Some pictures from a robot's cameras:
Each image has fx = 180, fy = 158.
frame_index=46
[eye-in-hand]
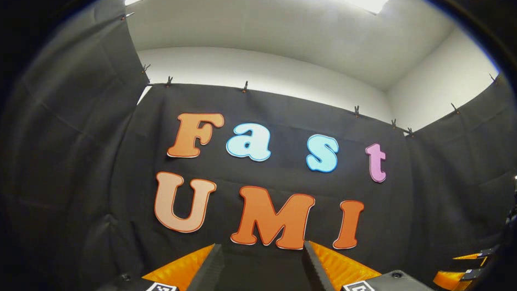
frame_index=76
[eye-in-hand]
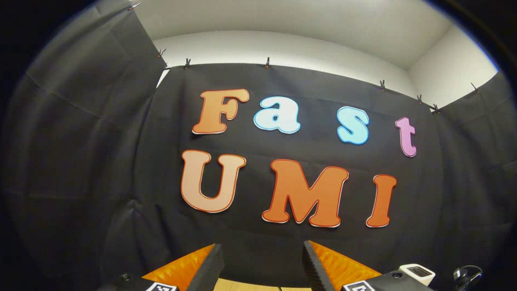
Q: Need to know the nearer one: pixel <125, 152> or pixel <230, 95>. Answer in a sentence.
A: Measured from the camera, the closer of pixel <125, 152> and pixel <230, 95> is pixel <125, 152>.
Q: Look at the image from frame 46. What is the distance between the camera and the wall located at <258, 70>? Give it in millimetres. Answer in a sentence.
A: The distance between the lens and the wall located at <258, 70> is 2123 mm.
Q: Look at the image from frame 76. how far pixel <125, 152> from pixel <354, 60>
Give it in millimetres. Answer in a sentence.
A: The real-world distance between pixel <125, 152> and pixel <354, 60> is approximately 2622 mm.
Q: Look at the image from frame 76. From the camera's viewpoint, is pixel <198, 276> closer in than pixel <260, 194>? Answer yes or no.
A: Yes
